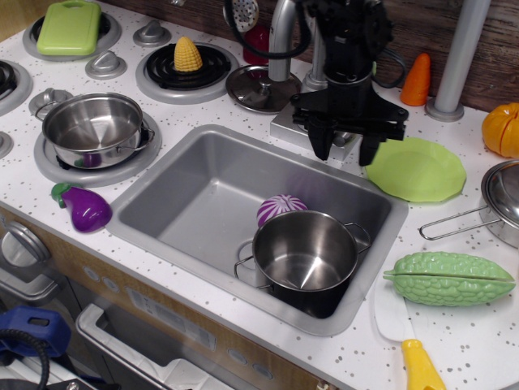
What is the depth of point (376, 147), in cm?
43.9
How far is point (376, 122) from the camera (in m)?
0.427
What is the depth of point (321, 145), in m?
0.463
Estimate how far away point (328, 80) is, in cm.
39.0
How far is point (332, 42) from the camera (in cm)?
36.8
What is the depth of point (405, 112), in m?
0.415
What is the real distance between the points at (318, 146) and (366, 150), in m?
0.047
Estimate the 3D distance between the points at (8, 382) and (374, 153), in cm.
33.1
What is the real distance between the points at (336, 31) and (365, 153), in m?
0.126
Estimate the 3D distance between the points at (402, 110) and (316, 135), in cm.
7.9
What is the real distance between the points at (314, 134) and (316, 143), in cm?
1.3
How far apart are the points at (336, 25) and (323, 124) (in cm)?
9.8
